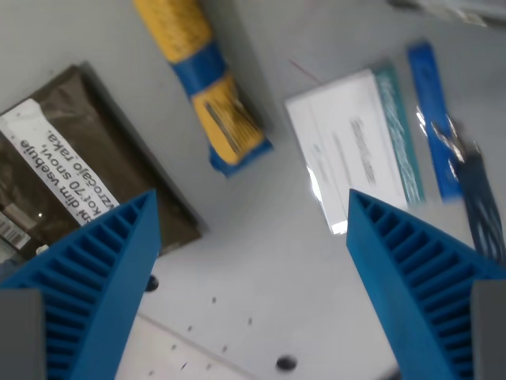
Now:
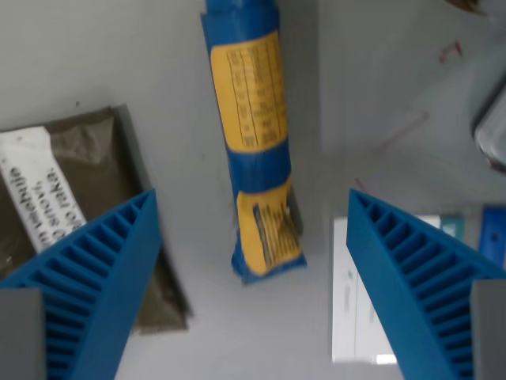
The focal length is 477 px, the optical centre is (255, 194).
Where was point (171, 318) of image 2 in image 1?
[185, 232]
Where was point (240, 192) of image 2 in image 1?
[191, 96]
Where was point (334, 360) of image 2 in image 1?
[332, 230]
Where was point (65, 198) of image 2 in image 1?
[67, 152]
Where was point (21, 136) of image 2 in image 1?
[19, 112]
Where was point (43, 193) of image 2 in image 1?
[50, 154]
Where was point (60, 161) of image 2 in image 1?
[53, 122]
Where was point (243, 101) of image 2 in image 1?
[160, 15]
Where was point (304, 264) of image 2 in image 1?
[271, 146]
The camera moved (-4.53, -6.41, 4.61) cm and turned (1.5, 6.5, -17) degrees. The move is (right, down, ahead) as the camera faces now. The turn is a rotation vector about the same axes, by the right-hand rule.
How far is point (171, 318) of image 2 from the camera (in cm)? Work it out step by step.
Match in image 1: (185, 232)
Lens distortion: small
With the camera's turn undone = (185, 232) rotated by (-1.5, -6.5, 17) degrees = (119, 215)
Disparity in y = 215 - 318 = -103 px
Pixels from centre = 215 - 194 = 21 px
Depth = (focal length × move down - pixels from centre × move ahead) / disparity = (477 × (-6.41) - 21 × 4.61) / (-103) = (-3057.57 - 96.81) / (-103) = -3154.38 / (-103) = 30.6 cm
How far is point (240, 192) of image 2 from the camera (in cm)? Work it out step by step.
Match in image 1: (191, 96)
Lens distortion: small
With the camera's turn undone = (191, 96) rotated by (-1.5, -6.5, 17) degrees = (167, 85)
Disparity in y = 85 - 192 = -107 px
Pixels from centre = 85 - 194 = -109 px
Depth = (focal length × move down - pixels from centre × move ahead) / disparity = (477 × (-6.41) - (-109) × 4.61) / (-107) = (-3057.57 - (-502.49)) / (-107) = -2555.08 / (-107) = 23.9 cm
